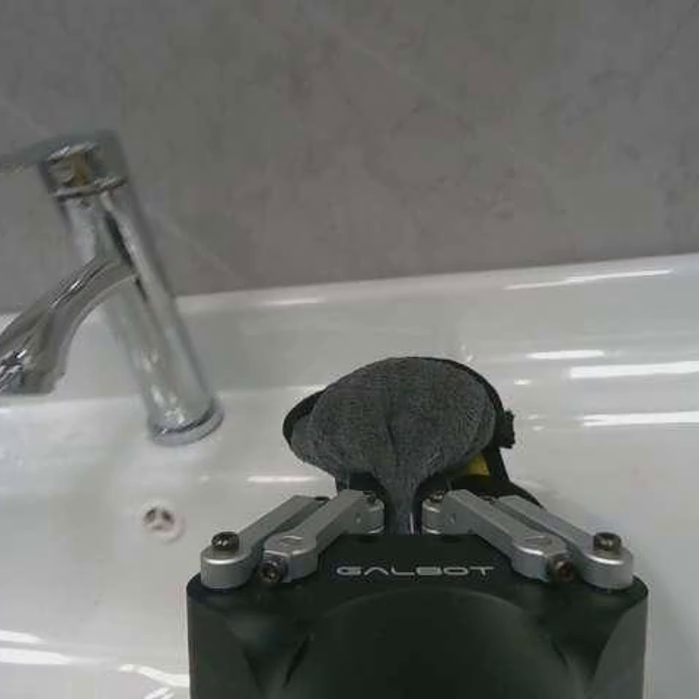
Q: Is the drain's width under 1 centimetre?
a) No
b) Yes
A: a
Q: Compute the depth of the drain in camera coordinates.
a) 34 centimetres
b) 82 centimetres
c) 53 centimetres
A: a
